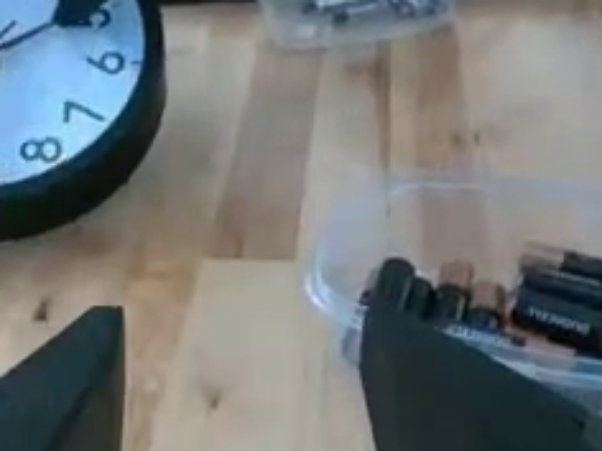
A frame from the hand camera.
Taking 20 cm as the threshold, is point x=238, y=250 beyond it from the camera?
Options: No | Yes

Yes

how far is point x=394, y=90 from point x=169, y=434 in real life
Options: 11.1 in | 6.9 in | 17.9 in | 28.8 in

11.1 in

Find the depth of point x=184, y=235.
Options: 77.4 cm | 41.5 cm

41.5 cm

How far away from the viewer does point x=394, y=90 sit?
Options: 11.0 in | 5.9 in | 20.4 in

20.4 in

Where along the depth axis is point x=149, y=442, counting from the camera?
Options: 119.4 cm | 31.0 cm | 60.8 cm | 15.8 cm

31.0 cm

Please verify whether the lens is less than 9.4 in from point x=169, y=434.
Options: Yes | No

No

